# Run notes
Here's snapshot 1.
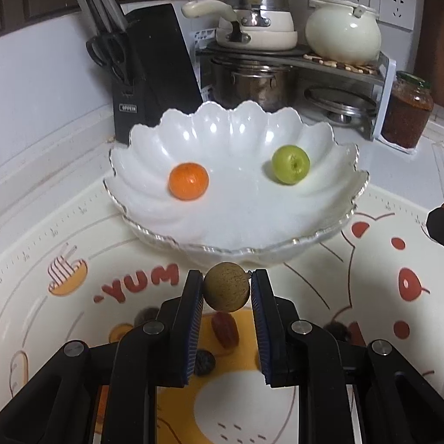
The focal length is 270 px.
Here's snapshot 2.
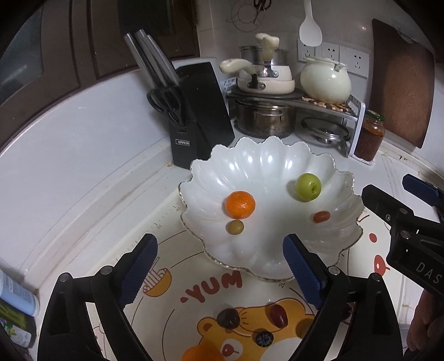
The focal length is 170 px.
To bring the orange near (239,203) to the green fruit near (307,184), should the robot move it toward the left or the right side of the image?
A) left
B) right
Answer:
B) right
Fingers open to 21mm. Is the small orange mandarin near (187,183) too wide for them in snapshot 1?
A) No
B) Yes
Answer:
B) Yes
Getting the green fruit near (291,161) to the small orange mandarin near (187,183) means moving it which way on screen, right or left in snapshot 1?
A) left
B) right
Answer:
A) left
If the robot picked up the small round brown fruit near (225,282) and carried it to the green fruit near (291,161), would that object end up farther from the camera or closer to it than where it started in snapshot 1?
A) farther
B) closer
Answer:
A) farther
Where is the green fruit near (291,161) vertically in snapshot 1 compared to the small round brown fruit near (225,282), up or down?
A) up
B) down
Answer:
A) up
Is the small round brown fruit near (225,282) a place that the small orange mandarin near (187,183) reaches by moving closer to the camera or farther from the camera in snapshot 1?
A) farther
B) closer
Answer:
B) closer
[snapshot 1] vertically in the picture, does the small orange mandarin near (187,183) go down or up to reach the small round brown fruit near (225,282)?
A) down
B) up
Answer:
A) down
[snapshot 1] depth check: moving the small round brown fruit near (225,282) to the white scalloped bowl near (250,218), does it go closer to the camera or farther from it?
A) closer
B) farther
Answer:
B) farther
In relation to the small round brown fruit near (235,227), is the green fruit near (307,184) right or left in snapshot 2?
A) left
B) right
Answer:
B) right
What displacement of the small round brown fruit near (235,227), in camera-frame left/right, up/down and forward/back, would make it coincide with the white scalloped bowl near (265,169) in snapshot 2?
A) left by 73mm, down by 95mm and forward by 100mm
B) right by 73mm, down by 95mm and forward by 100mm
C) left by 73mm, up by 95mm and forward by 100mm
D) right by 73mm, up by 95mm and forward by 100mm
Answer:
D) right by 73mm, up by 95mm and forward by 100mm
